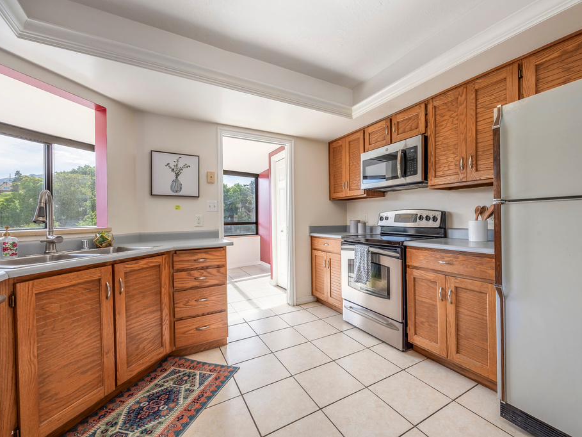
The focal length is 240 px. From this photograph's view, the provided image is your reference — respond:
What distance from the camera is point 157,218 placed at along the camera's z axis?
2562 millimetres

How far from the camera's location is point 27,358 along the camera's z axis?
121 centimetres

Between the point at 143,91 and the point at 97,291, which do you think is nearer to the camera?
the point at 97,291

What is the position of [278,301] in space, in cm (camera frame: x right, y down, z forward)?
(-17, 117, 344)

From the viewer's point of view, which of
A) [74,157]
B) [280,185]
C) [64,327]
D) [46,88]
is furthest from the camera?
[280,185]

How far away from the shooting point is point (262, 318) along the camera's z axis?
9.45 ft

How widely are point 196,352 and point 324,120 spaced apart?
2.64 metres

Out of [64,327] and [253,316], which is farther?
[253,316]

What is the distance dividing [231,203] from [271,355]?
435cm

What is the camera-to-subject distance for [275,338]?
2378mm

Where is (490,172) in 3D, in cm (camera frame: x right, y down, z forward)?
(149, -34, 173)

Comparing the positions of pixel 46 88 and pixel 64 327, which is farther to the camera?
pixel 46 88

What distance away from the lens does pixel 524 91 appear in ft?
5.14

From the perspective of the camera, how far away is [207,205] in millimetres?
2782

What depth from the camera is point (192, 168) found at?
2.69 metres

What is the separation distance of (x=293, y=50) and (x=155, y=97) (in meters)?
1.27

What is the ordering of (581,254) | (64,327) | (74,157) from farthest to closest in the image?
(74,157) → (64,327) → (581,254)

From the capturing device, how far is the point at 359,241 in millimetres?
2443

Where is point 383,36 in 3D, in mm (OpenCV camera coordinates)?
(746, -1449, 1897)

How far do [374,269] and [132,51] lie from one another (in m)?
2.56

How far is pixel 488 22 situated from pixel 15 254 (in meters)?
3.33

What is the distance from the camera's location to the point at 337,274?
9.58 ft

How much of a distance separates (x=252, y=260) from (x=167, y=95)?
176 inches
